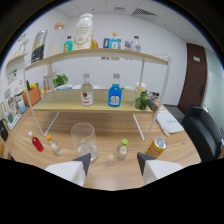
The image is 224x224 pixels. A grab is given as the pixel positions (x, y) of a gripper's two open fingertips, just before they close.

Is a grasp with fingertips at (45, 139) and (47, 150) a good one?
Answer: No

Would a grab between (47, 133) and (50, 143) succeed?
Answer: No

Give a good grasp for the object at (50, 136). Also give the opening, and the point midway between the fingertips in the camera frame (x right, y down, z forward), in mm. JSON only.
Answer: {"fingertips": [[47, 146], [57, 141]], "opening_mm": 45, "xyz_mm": [-201, 105, 228]}

